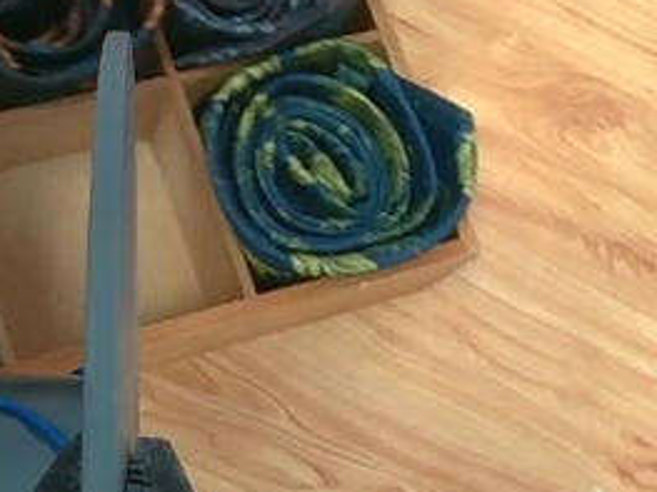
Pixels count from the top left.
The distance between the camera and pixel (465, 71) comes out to 18.8 inches.
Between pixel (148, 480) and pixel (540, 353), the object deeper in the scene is pixel (540, 353).
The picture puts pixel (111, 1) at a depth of 14.6 inches.
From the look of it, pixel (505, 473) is 16.7 inches from the camera.
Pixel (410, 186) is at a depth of 15.7 inches.
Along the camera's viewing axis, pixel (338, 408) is 16.2 inches out.
